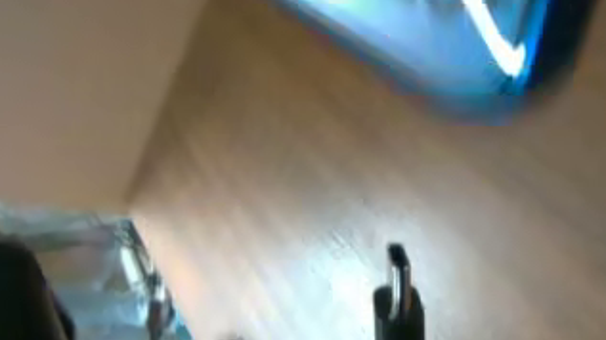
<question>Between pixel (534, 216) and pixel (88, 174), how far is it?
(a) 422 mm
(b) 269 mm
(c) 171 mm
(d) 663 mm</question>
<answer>d</answer>
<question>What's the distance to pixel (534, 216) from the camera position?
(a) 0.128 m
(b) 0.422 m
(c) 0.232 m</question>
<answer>b</answer>
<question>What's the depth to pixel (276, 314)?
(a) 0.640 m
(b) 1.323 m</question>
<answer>a</answer>
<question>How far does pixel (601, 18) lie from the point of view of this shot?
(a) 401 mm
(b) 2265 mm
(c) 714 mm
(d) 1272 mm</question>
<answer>a</answer>
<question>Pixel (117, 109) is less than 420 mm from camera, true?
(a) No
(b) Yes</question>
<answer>a</answer>
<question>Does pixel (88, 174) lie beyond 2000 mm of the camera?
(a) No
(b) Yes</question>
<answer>a</answer>
